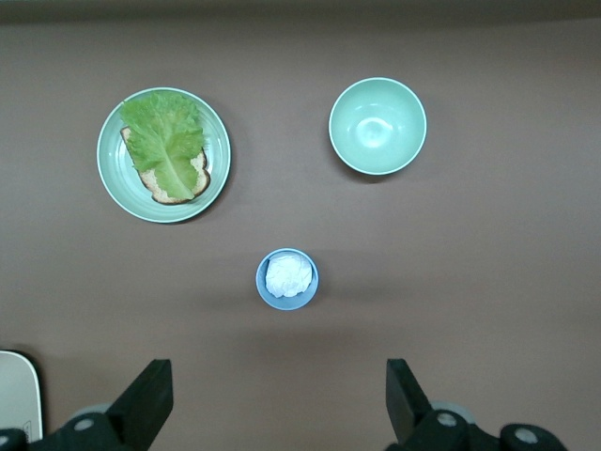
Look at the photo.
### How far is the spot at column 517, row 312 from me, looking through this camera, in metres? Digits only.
0.560

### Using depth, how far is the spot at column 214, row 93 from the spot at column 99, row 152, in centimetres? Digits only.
19.4

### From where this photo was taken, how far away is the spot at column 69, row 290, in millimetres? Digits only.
570

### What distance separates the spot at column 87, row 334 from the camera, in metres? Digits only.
0.572

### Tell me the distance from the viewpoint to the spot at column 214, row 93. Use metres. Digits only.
0.556

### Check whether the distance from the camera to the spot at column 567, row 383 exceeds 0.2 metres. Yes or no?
yes

